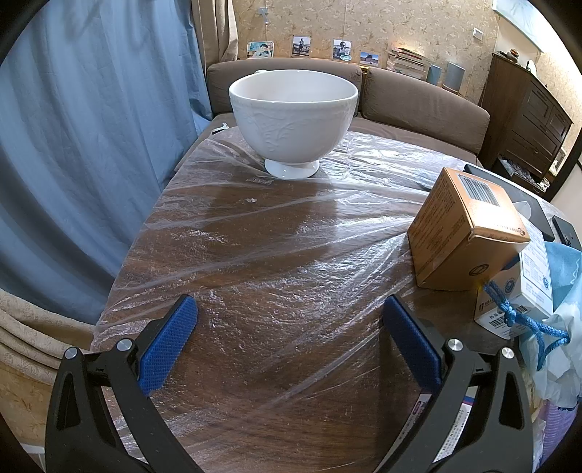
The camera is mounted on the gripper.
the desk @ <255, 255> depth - 0.136 m
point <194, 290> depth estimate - 0.121 m
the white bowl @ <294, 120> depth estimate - 0.112 m
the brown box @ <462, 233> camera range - 0.083 m
